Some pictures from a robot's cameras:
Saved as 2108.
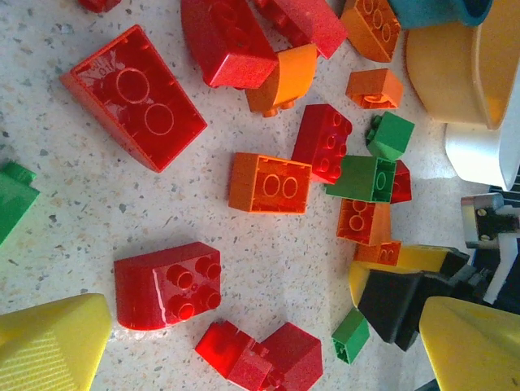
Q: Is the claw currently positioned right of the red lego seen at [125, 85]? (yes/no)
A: Yes
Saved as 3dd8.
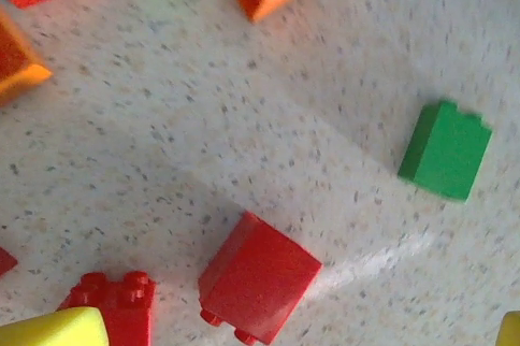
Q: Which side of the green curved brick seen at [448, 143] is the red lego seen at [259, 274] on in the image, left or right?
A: Left
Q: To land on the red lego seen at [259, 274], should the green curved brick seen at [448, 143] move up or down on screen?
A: Down
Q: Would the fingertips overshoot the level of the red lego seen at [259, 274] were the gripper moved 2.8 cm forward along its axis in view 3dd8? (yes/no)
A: No
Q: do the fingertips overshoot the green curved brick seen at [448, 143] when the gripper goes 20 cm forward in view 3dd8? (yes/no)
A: Yes
